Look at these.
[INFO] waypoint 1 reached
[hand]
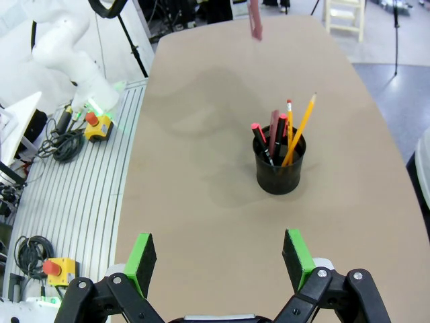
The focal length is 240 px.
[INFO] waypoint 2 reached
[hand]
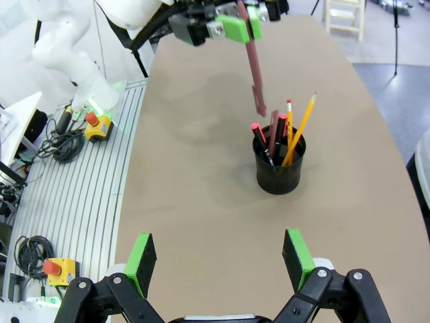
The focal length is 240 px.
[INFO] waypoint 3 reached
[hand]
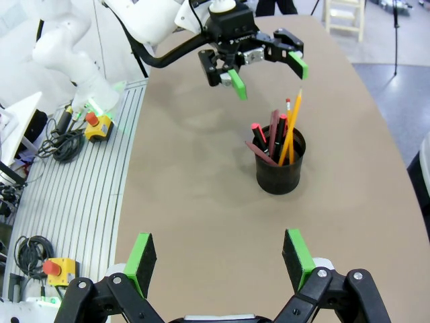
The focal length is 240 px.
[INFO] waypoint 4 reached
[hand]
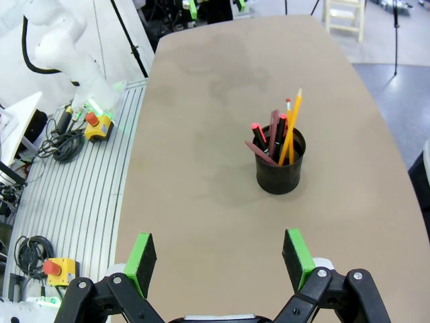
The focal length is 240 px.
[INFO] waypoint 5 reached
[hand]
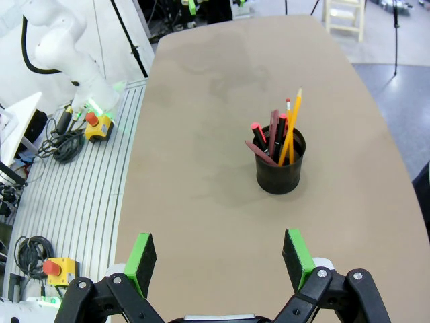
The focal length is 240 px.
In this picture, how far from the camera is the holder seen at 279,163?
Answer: 0.385m
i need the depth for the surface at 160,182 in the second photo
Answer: 0.496m
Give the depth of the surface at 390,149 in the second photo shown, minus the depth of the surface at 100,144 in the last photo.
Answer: -0.372m
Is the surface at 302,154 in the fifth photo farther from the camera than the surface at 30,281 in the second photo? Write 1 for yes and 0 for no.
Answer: 0
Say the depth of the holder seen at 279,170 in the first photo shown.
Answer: 0.363m
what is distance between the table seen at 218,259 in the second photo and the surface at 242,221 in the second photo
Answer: 0.078m
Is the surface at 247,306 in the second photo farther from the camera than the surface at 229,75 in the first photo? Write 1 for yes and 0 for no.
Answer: 0
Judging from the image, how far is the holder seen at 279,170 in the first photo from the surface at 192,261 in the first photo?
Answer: 0.212m
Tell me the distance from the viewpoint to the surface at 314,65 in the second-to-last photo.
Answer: 0.596m
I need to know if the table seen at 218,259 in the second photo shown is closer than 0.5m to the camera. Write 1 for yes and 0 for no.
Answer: 1
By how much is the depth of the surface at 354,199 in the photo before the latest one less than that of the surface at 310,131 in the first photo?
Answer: 0.093m
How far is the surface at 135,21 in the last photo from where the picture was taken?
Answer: 1.776m
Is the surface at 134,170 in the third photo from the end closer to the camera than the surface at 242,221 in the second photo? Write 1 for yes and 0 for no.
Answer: 0
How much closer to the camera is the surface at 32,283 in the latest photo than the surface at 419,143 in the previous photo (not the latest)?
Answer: 0.827m
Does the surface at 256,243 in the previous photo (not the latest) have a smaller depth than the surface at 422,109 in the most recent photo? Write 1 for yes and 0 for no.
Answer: 1
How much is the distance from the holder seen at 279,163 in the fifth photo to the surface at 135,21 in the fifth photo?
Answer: 2.045m
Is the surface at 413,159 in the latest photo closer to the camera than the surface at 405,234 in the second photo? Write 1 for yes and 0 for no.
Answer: 0
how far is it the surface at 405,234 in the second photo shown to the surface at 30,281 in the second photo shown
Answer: 0.983m
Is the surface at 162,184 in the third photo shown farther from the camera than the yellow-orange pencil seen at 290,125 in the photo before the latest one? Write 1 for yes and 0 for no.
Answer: 1
